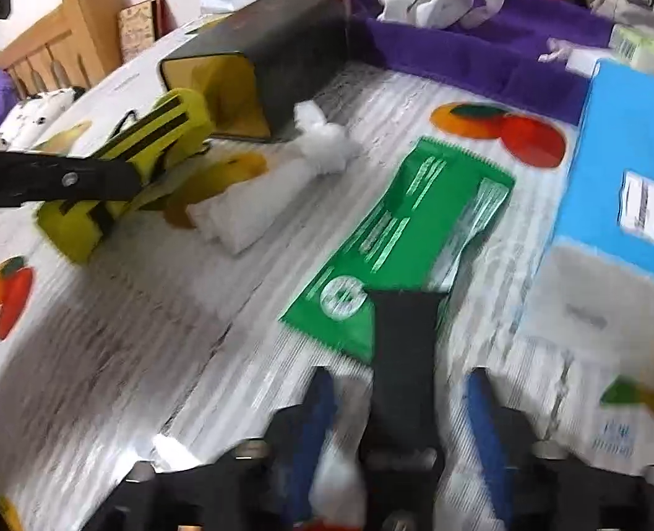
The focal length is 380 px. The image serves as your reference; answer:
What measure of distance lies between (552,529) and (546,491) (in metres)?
0.013

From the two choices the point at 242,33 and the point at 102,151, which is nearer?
the point at 102,151

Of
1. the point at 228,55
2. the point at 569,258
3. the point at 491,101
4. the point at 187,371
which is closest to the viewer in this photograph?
the point at 569,258

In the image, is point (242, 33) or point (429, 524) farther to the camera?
point (242, 33)

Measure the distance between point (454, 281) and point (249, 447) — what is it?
9.9cm

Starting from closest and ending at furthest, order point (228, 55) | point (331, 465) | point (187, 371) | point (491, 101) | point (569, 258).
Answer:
1. point (569, 258)
2. point (331, 465)
3. point (187, 371)
4. point (228, 55)
5. point (491, 101)

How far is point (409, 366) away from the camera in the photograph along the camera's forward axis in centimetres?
12.1

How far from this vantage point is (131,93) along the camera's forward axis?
328mm

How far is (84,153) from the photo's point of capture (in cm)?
27.2

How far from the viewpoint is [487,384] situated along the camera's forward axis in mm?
100

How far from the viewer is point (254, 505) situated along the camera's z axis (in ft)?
0.215

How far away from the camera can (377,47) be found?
0.247 metres

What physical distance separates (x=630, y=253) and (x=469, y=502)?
3.48 inches

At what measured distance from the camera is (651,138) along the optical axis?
9.8cm

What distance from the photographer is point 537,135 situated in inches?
7.56

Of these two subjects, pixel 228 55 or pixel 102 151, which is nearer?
pixel 102 151

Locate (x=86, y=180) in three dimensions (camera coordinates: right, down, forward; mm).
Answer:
(-107, -37, 141)

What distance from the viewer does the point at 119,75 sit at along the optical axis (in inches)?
14.95

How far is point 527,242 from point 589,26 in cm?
31.1

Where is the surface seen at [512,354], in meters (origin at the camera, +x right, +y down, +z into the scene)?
(0.065, 0.032, 0.121)

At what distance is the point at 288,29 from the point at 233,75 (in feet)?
0.144

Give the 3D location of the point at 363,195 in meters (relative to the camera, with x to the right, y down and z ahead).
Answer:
(0.017, -0.034, 0.180)

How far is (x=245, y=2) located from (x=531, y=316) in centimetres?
51.5
